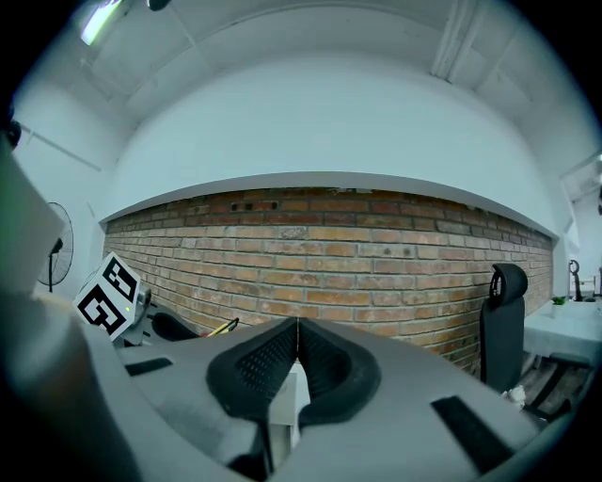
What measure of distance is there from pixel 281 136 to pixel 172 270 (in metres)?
0.816

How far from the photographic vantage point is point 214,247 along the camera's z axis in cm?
56.7

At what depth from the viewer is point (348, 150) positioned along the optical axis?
41.2 centimetres

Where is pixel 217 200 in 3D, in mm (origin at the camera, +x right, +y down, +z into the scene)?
(-402, -206, 607)

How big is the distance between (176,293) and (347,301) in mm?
800

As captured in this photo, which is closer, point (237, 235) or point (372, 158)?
point (372, 158)

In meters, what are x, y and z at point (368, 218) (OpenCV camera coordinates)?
(0.248, -0.091, 0.500)

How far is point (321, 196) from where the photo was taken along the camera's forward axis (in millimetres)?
539

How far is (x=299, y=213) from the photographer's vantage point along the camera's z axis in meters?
0.540

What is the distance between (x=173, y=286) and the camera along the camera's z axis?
567 millimetres

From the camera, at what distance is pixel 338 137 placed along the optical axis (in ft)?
1.398

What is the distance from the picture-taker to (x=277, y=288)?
503 millimetres

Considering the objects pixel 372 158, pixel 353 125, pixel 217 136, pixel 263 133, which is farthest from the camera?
pixel 217 136

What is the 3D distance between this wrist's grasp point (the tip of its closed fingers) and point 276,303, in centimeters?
43.2

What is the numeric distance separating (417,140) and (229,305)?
38.88 inches

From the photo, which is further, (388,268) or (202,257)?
(202,257)

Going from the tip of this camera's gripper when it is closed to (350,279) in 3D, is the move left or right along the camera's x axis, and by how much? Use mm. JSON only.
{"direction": "right", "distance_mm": 176}

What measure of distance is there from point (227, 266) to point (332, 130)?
0.671 m

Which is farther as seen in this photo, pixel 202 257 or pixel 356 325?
pixel 202 257

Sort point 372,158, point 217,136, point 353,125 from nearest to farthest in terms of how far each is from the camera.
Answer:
point 372,158 < point 353,125 < point 217,136

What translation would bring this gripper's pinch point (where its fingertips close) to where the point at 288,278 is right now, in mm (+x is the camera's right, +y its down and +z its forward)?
(-42, 74, 398)

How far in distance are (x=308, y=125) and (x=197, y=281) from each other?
2.650 ft

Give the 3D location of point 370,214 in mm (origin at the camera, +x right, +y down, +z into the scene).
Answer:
(258, -109, 502)

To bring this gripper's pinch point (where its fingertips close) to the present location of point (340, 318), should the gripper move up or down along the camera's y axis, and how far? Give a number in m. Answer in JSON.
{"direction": "down", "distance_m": 0.211}

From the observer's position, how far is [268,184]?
0.504 m

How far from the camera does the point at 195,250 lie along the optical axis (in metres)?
0.580

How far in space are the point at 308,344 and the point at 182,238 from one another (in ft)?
2.642
